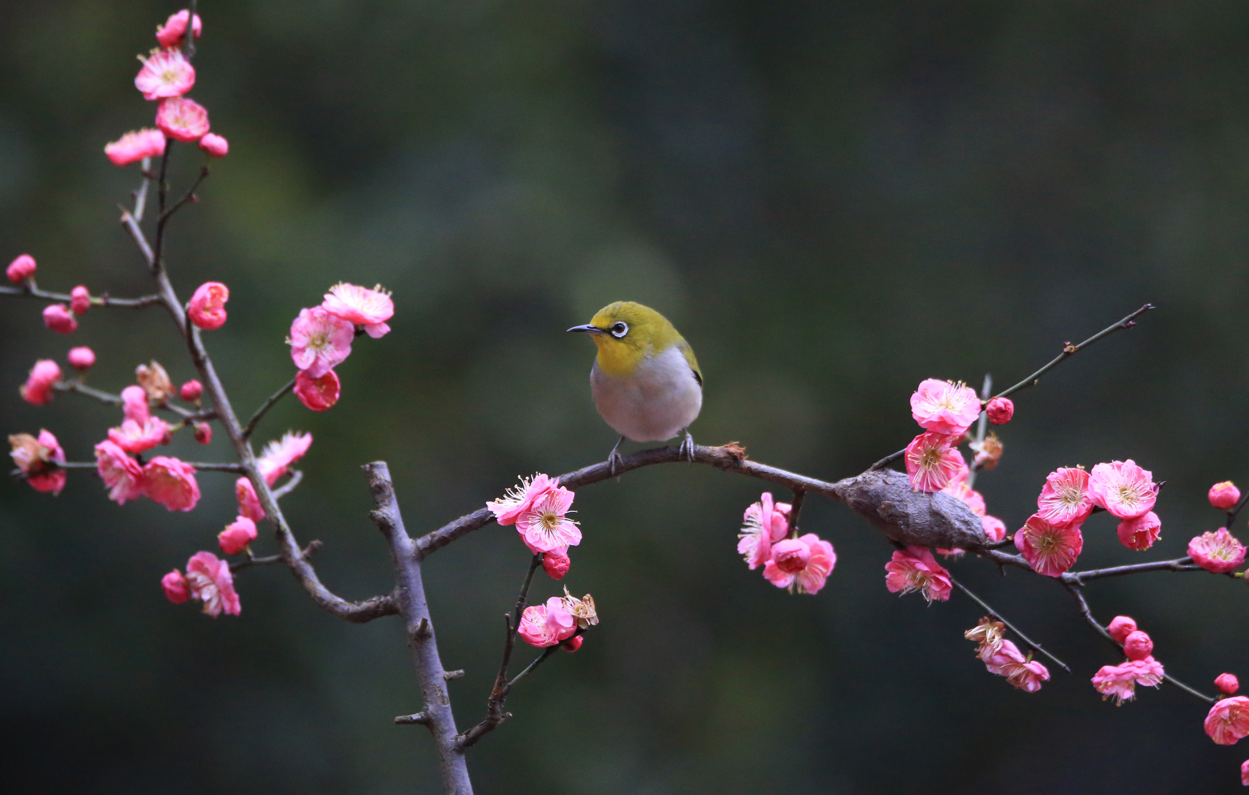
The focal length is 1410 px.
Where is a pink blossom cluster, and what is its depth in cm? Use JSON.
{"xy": [171, 99], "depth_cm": 47.9}
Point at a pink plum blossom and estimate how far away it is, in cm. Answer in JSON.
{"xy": [762, 529], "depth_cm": 47.2}
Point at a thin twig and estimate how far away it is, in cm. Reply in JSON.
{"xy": [1074, 350], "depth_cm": 44.9}
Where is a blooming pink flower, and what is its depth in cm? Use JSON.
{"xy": [801, 564], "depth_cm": 47.1}
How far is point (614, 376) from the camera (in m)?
0.665
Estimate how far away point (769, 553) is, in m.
0.475
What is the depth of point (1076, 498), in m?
0.441
